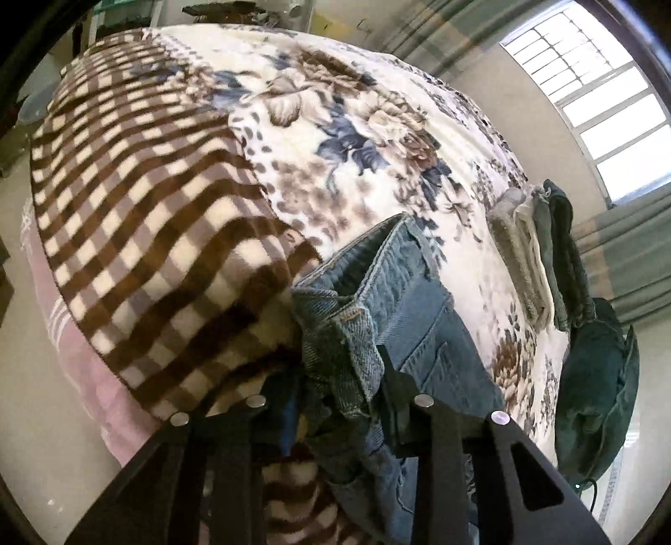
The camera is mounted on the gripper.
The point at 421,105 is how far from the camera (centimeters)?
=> 48.3 cm.
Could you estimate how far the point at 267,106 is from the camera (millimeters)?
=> 229 mm.
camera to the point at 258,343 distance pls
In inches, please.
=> 5.0 in.
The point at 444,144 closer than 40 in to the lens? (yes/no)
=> Yes.
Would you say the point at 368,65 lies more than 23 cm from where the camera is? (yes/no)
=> Yes.
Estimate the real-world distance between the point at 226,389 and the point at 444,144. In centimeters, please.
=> 55.6 cm.
